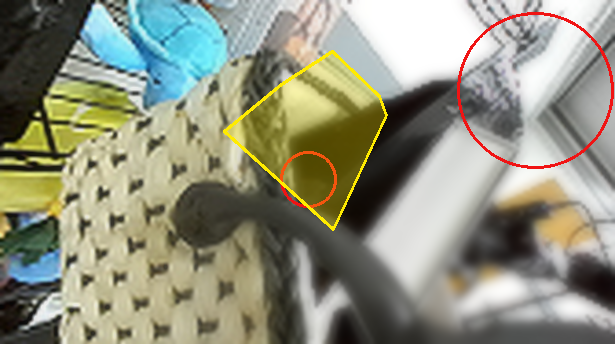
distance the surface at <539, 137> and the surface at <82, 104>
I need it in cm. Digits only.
424
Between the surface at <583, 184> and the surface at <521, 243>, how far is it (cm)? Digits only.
400
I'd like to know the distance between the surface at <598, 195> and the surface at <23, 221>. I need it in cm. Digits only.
451
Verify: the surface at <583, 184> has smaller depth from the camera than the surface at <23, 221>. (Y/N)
N
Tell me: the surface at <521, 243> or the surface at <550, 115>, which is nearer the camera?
surface at <521, 243>
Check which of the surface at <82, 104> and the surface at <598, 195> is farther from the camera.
surface at <598, 195>
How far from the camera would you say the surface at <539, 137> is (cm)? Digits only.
355
